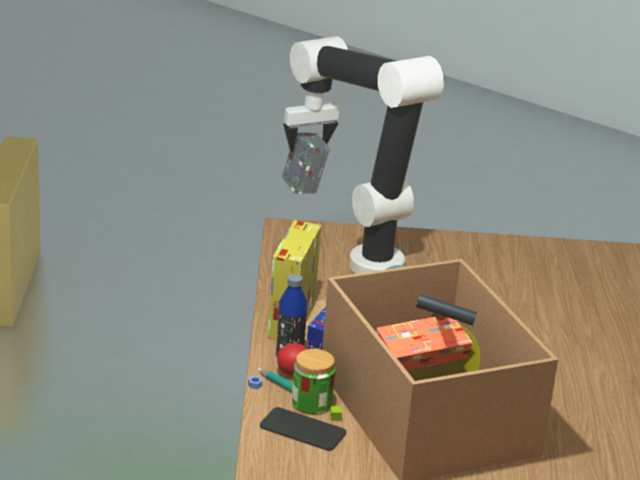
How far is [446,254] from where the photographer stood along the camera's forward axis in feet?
12.23

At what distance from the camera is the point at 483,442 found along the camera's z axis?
2950 mm

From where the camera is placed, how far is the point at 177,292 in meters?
4.90

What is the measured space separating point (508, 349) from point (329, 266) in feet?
2.20

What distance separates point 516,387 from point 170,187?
281.1 centimetres

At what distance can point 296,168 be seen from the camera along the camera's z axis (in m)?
3.82

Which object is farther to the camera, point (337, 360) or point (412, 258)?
point (412, 258)

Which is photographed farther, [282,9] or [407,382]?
[282,9]

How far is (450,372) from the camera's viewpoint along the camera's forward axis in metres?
3.07

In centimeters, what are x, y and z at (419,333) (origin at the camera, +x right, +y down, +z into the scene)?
(19.2, 18.1, 304.0)

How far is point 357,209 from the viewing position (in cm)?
356.5

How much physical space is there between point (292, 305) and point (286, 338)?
7.9 cm

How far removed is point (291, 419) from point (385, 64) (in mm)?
801

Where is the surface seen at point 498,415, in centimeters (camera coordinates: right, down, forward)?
(33.3, 32.7, 293.2)

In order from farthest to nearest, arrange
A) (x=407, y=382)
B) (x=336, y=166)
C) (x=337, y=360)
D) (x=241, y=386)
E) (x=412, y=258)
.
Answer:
(x=336, y=166) → (x=241, y=386) → (x=412, y=258) → (x=337, y=360) → (x=407, y=382)

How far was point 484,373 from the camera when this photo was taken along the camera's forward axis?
2.87 metres

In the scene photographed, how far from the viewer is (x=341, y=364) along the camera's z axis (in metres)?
3.13

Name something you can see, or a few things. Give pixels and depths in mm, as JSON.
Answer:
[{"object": "marker", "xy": [277, 379], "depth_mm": 3176}, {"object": "hammer", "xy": [445, 310], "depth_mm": 2882}]
